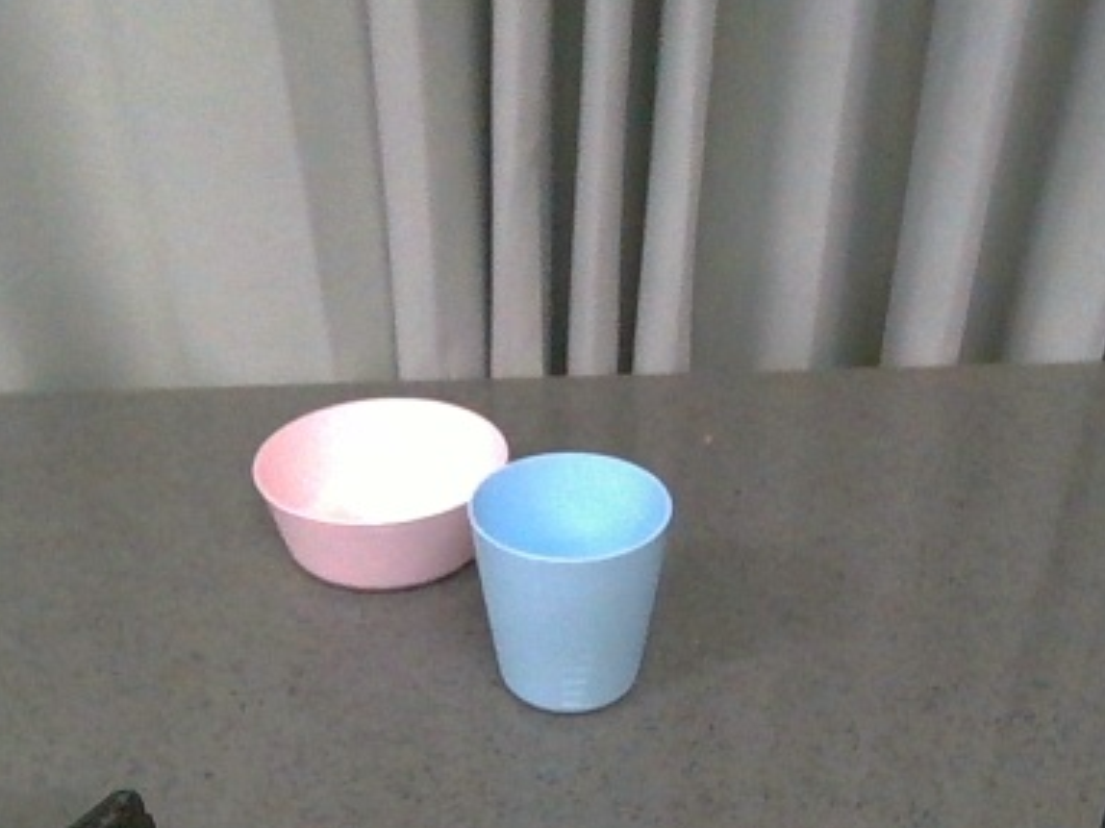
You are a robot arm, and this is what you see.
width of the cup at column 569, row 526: 2.5 inches
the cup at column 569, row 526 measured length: 4.0 inches
